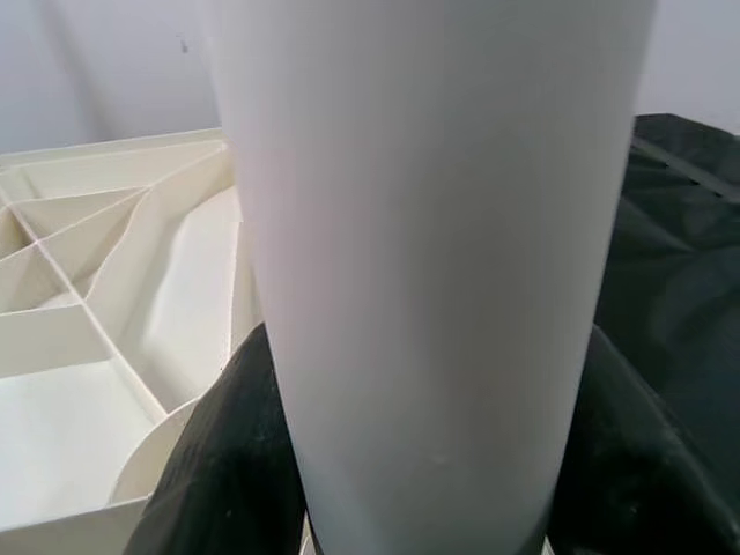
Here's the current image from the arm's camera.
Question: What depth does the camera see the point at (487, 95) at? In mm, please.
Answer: Approximately 42 mm

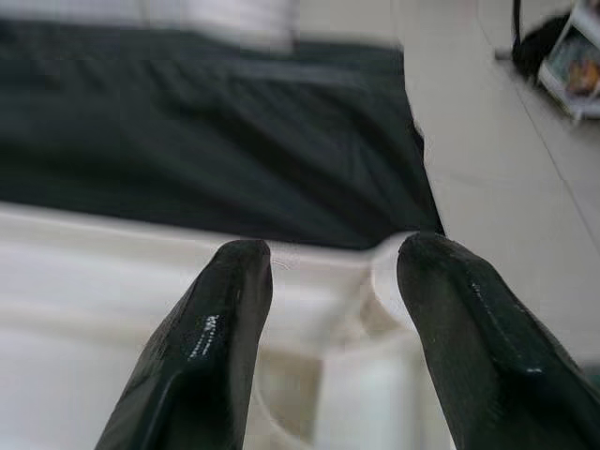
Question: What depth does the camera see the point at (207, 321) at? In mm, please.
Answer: Approximately 63 mm

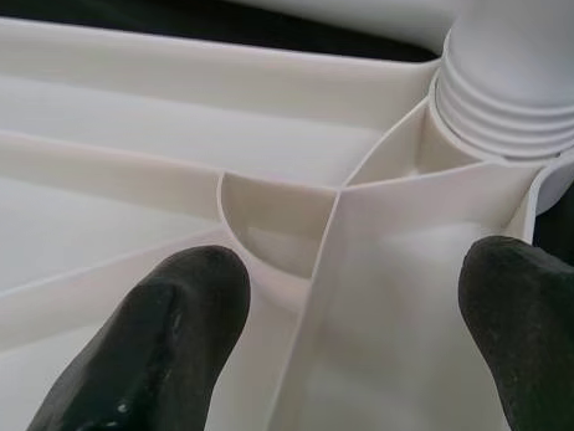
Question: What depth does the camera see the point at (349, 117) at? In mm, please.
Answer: Approximately 190 mm

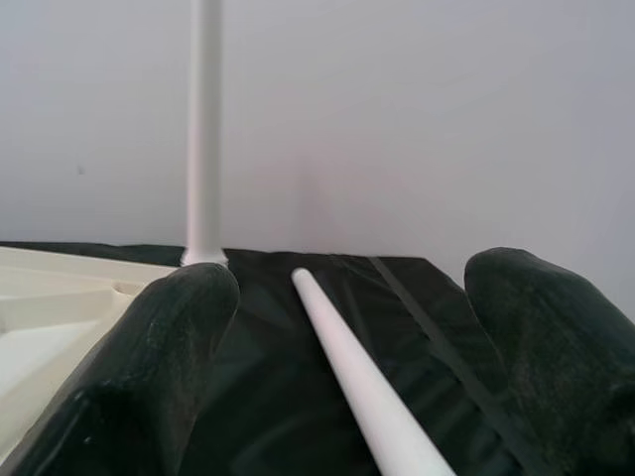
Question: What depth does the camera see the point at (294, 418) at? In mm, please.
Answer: Approximately 268 mm

